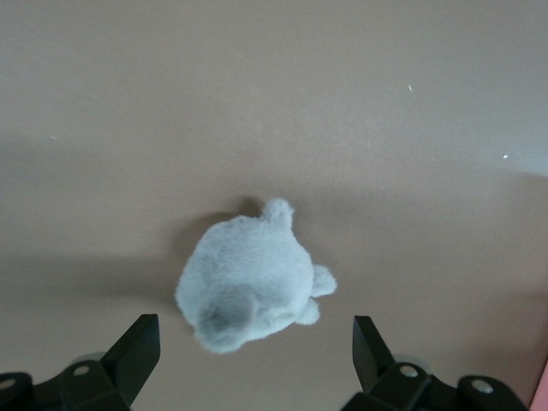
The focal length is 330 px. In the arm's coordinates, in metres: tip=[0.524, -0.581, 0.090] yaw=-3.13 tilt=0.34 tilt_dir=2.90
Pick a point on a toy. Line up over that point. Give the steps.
Toy: pixel (248, 283)
Going straight down, the gripper lands at: (245, 314)
Offset right in the picture ≈ 0.004 m
Offset up in the picture ≈ 0.014 m
Picture right, in the arm's axes = (cos(yaw), sin(yaw)) = (cos(-3.13), sin(-3.13)) = (-1.000, -0.012)
Picture up, in the arm's axes = (-sin(yaw), cos(yaw)) = (0.012, -1.000)
Move = offset right · picture right + offset up · picture up = 0.004 · (-1.000, -0.012) + 0.014 · (0.012, -1.000) = (-0.004, -0.014) m
New position = tip + move = (0.524, -0.581) + (-0.004, -0.014) = (0.520, -0.595) m
Distance to move = √((-0.004)² + (-0.014)²) = 0.015 m
Lined up before moving (within 0.02 m)? 0.015 < 0.02, so yes
